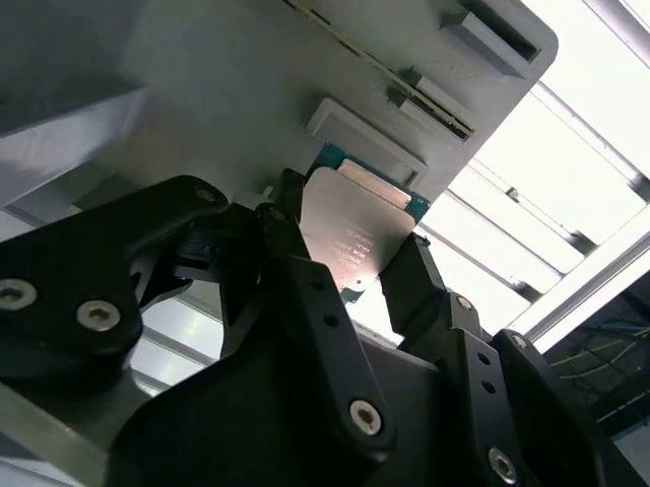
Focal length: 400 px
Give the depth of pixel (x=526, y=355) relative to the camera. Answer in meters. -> Somewhere near 0.104 m.
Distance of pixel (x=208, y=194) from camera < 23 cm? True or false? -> True
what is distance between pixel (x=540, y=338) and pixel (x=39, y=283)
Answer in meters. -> approx 0.267 m
